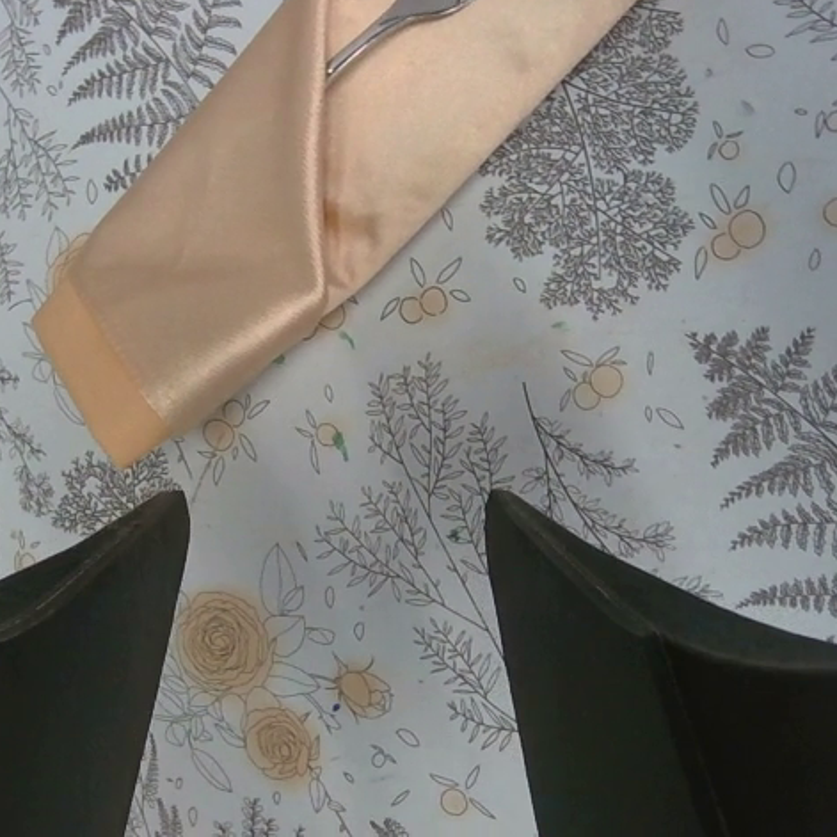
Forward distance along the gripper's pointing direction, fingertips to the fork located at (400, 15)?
6.3 inches
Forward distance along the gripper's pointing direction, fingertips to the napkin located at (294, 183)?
4.6 inches
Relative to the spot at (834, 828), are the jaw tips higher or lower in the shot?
higher
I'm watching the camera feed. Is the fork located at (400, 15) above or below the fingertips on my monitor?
above
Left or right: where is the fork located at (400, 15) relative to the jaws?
right
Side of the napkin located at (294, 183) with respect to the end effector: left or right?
left
